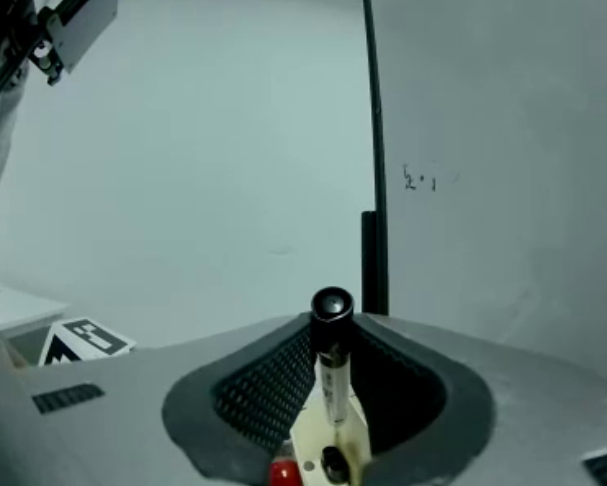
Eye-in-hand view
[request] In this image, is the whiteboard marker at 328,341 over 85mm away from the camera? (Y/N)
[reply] Y
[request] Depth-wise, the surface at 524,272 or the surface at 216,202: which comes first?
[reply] surface at 524,272
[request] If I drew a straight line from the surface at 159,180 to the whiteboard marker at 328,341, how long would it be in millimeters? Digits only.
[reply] 738
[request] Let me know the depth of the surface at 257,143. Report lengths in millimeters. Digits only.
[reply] 695
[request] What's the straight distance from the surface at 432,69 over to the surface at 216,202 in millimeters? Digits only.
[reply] 660
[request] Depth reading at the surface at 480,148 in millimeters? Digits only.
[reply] 129
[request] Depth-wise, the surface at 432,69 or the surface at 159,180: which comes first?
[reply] surface at 432,69
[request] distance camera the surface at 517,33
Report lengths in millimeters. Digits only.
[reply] 77
